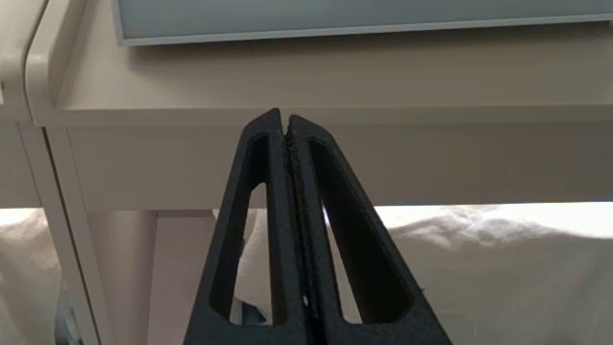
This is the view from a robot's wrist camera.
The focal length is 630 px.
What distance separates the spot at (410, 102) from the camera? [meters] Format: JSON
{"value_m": 0.418}

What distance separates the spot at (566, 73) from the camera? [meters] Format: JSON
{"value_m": 0.455}

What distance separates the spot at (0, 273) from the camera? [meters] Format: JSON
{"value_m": 0.658}

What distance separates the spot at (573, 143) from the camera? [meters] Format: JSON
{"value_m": 0.454}

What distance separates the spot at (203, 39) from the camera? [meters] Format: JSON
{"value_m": 0.422}

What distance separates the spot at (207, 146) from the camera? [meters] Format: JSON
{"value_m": 0.417}

